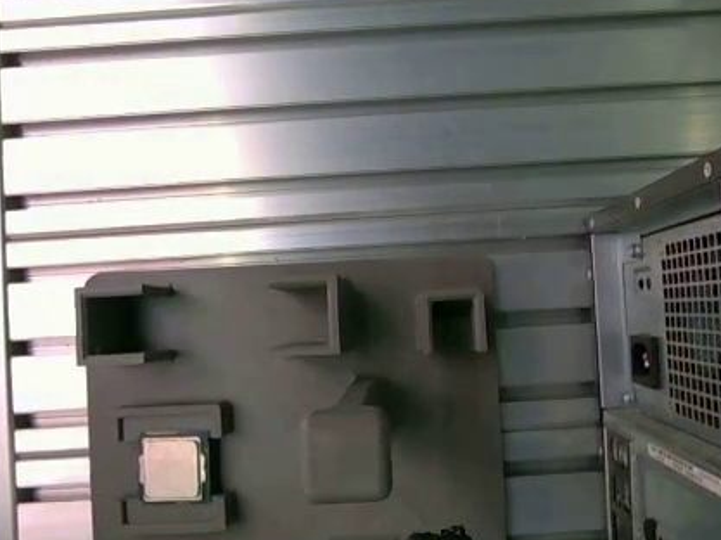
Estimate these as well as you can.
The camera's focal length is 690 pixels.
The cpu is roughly 3 centimetres across.
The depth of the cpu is 35 centimetres.
